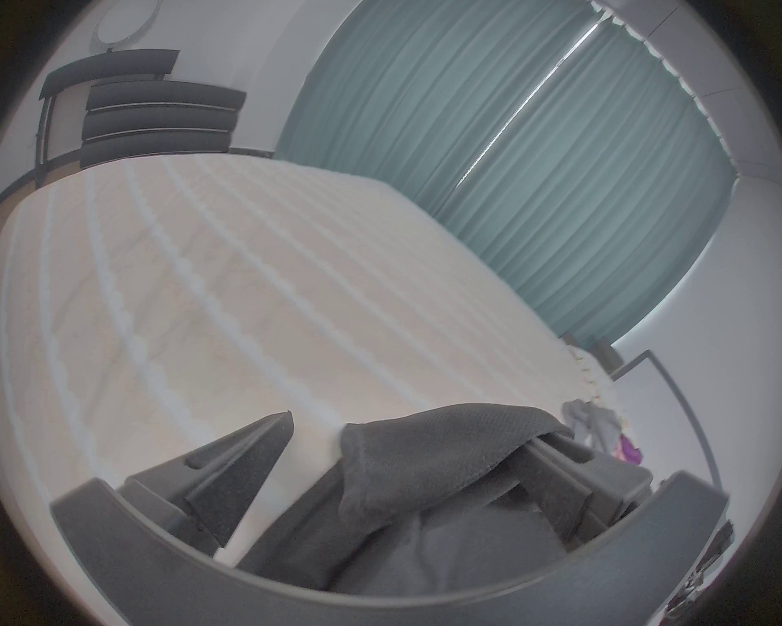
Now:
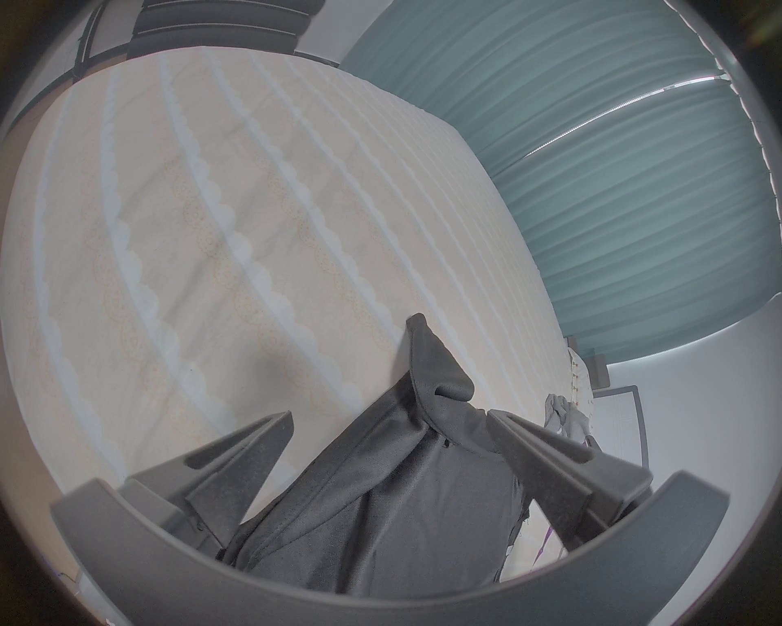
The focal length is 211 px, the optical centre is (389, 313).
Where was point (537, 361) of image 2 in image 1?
[535, 376]
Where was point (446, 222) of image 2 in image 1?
[376, 269]
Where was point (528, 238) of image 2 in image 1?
[488, 258]
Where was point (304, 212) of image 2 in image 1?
[198, 303]
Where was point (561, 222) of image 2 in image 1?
[513, 231]
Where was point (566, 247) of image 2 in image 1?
[527, 252]
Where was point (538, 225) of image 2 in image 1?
[493, 242]
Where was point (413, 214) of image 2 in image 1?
[330, 272]
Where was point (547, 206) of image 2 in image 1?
[495, 222]
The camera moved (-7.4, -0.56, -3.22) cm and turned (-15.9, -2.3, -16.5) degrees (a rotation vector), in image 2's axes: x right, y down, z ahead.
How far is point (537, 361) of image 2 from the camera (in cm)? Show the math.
Match in image 1: (535, 376)
Lens distortion: too large to triangulate
Depth ≈ 51.9 cm
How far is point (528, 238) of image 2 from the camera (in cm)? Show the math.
Match in image 1: (488, 258)
Lens distortion: too large to triangulate
Depth ≈ 122.4 cm
